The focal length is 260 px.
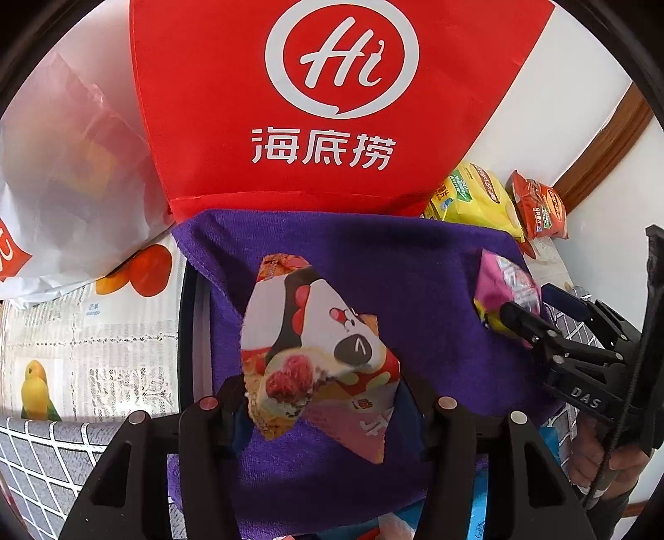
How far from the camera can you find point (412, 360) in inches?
7.26

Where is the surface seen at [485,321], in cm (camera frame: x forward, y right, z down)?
(20.6, 14.9, 3.1)

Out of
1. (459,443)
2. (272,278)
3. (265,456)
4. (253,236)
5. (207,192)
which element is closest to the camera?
(459,443)

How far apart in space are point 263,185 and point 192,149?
0.058 m

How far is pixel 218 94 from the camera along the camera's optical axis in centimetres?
9.8

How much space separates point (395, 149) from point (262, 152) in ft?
0.294

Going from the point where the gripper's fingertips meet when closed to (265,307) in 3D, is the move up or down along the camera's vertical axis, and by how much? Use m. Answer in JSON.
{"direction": "up", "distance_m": 0.029}

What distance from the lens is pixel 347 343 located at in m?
0.075

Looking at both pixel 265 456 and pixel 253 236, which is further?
pixel 253 236

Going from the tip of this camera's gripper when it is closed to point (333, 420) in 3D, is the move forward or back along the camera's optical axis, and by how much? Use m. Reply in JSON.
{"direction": "back", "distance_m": 0.038}

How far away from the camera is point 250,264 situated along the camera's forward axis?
190 mm

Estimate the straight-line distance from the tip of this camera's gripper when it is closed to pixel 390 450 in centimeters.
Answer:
9.1

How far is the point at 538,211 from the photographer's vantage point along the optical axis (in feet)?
1.017

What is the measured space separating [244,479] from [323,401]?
3.95 inches

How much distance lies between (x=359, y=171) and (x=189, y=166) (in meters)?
0.119

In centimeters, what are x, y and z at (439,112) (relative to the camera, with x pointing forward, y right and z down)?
(12.6, 7.4, -11.6)

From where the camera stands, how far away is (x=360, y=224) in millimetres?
200

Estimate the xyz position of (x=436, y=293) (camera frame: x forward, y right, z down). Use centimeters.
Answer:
(21.7, 9.9, 0.4)

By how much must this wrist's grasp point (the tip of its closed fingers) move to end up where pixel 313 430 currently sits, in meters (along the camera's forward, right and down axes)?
(0.016, -0.009, 0.057)

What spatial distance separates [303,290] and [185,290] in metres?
0.103

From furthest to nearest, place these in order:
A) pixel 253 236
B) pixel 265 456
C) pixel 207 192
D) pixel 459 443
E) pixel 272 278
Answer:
1. pixel 253 236
2. pixel 207 192
3. pixel 265 456
4. pixel 272 278
5. pixel 459 443

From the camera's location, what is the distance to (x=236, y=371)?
14.9 cm

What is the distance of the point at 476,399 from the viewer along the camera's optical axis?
0.580ft

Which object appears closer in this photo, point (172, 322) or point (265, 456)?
point (265, 456)

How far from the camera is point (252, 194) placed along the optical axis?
0.171 m

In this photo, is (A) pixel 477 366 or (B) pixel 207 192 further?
(A) pixel 477 366
